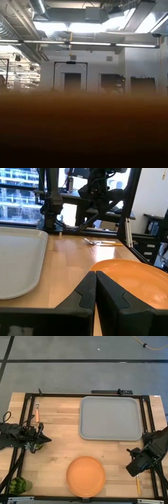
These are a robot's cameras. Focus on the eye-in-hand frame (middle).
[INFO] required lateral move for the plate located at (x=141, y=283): right
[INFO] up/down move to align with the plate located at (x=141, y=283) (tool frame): down: 17 cm
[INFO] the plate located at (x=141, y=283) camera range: 42 cm
